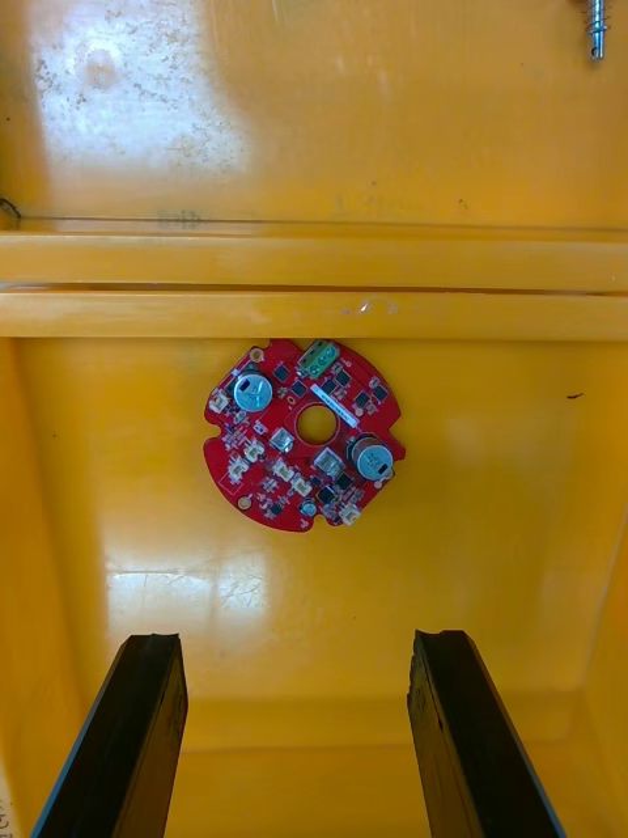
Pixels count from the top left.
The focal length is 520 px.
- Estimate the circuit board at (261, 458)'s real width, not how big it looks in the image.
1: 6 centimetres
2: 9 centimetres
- 2: 9 centimetres
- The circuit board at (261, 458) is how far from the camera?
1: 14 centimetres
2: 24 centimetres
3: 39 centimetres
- 2: 24 centimetres
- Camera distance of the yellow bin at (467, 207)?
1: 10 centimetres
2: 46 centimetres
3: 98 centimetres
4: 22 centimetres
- 4: 22 centimetres
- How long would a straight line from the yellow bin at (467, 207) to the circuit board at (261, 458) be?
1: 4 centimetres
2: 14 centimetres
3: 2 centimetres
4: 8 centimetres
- 2: 14 centimetres
